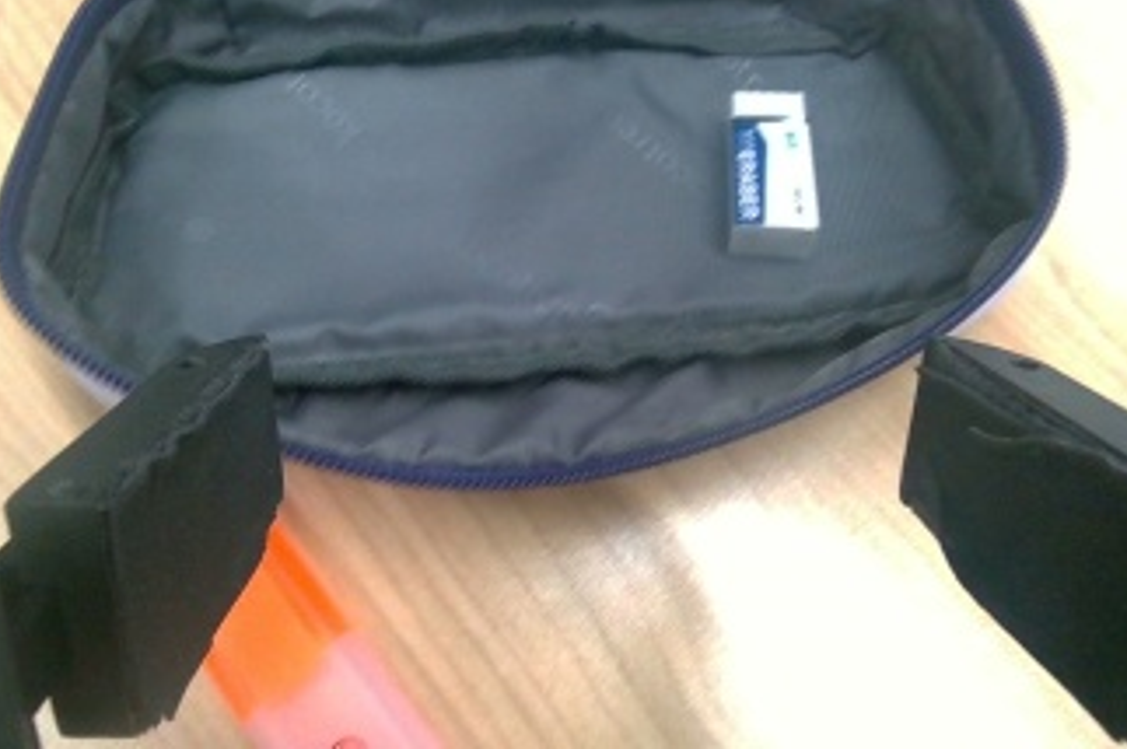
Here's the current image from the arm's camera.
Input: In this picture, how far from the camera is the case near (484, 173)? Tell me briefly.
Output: The z-distance from the camera to the case near (484, 173) is 18.5 cm.
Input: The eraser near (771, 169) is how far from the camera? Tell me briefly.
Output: The eraser near (771, 169) sits 17.3 cm from the camera.
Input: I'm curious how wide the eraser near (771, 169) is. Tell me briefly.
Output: Measured across, the eraser near (771, 169) comes to 1.9 cm.
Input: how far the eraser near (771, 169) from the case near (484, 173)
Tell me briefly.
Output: A string stretched from the eraser near (771, 169) to the case near (484, 173) would measure 6.7 cm.
